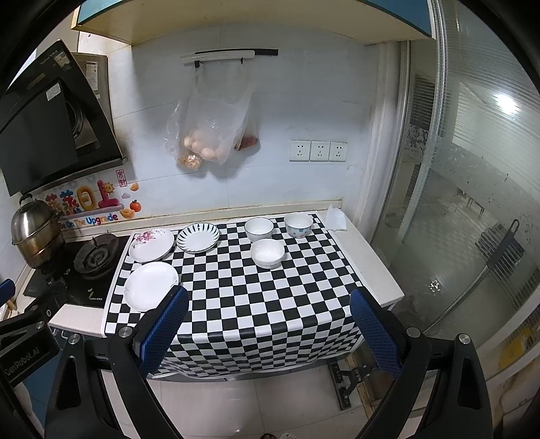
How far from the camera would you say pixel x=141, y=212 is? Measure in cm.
81.5 cm
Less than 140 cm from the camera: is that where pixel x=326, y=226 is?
yes
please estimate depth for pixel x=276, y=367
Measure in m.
0.670 m
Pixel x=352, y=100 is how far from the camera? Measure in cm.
66.1 cm
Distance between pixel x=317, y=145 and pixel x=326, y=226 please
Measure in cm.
33.9 cm
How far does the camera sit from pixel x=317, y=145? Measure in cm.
76.8 cm
